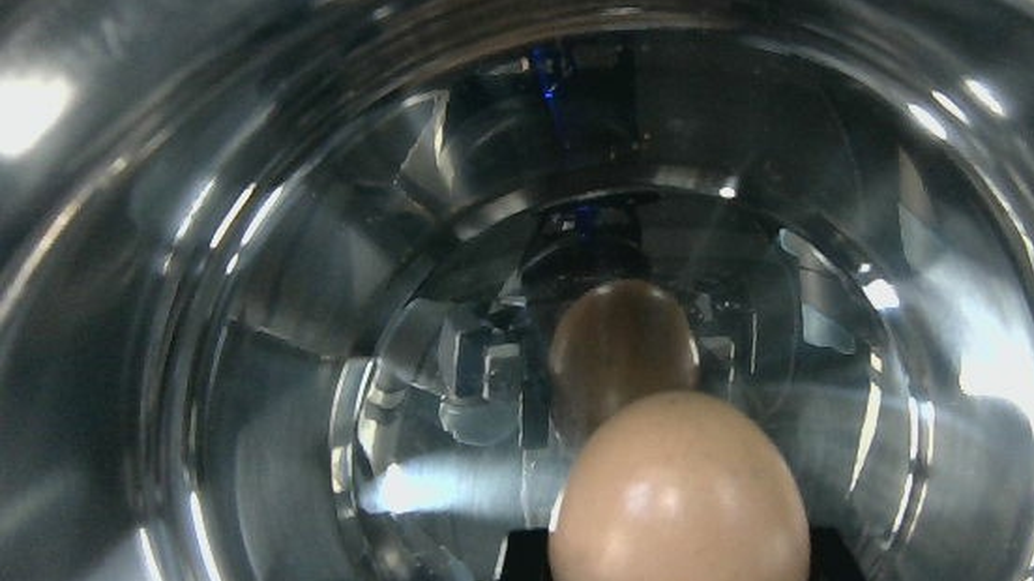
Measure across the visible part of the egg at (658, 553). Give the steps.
Real size: about 3.9 cm
Opposite edges: (549, 553), (808, 553)
Size in pixels = 808 - 549 = 259 px
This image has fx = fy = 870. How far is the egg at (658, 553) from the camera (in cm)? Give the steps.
Depth = focal length * real size / size in pixels = 870 * 3.9 / 259 = 13.1 cm
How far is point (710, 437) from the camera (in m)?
0.132
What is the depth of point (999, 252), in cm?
17.6
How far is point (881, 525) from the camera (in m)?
0.202
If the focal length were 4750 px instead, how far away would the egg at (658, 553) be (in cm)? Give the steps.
Depth = focal length * real size / size in pixels = 4750 * 3.9 / 259 = 71.5 cm
